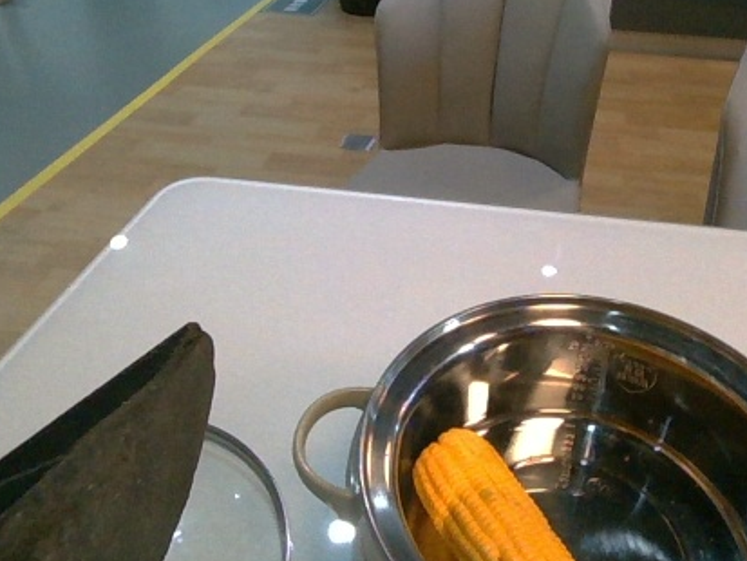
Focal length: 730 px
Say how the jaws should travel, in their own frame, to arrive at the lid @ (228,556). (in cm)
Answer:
14.1 cm left, 34.4 cm down and 20.1 cm forward in the gripper frame.
